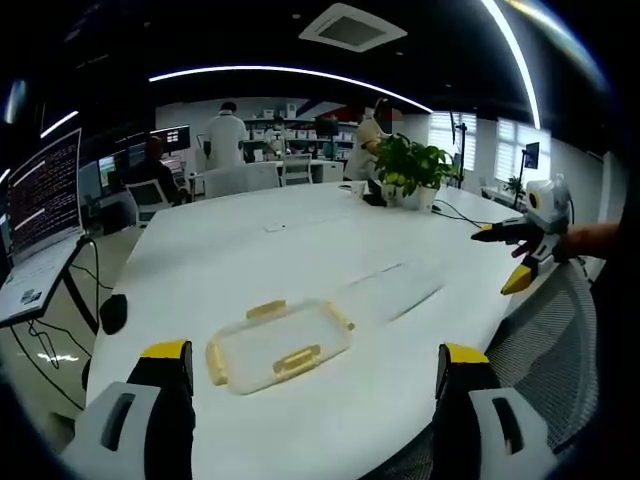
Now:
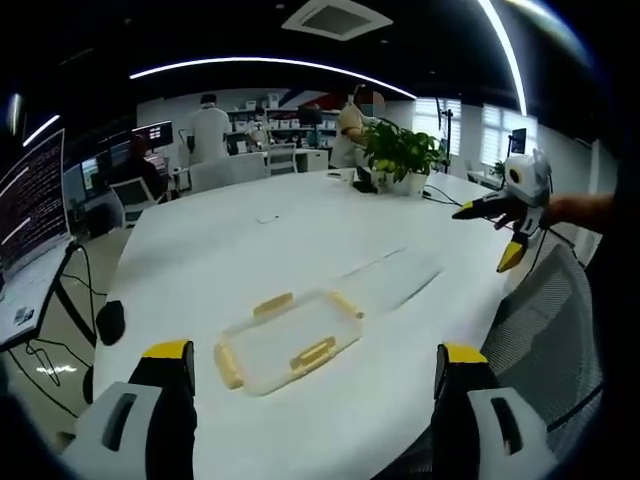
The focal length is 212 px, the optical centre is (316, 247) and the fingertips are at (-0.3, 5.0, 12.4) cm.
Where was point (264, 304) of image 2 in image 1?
[257, 308]
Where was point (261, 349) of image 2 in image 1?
[250, 351]
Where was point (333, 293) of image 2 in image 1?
[327, 303]
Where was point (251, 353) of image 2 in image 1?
[241, 354]
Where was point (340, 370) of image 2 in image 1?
[324, 378]
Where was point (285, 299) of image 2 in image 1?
[277, 306]
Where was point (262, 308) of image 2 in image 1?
[255, 312]
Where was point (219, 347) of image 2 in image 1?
[210, 345]
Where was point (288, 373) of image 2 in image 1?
[272, 376]
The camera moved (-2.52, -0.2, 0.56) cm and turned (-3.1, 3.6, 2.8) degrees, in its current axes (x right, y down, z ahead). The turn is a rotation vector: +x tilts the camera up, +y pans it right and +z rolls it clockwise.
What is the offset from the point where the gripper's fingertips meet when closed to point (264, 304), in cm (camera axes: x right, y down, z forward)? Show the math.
Same point in image 1: (257, 308)
Lens distortion: small
With the camera's turn undone = (257, 308) rotated by (3.1, -3.6, -2.8) degrees = (246, 300)
Shift in x = 246 − 264 = -18 px
Pixels from centre = 246 − 316 = -70 px
Depth = (focal length × move right − pixels from centre × move ahead) / shift = (212 × (-2.52) − (-70) × 0.56) / (-18) = (-534.24 − (-39.2)) / (-18) = -495.04 / (-18) = 27.5 cm
Right of the camera ≈ -7.1 cm
Down from the camera ≈ 7.8 cm
Offset = (right, down, depth) − fingertips = (-7.1, 7.8, 27.5) − (-0.3, 5.0, 12.4) = (-6.8, 2.8, 15.1) cm
Between the fingers? no
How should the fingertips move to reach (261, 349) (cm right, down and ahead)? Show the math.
Same point in image 1: (250, 351)
Lens distortion: too large to triangulate
Depth by eye ≈ 23.9 cm
Right of the camera ≈ -7.0 cm
Down from the camera ≈ 12.9 cm
Offset = (right, down, depth) − fingertips = (-7.0, 12.9, 23.9) − (-0.3, 5.0, 12.4) = (-6.7, 7.9, 11.5) cm
Between the fingers? no
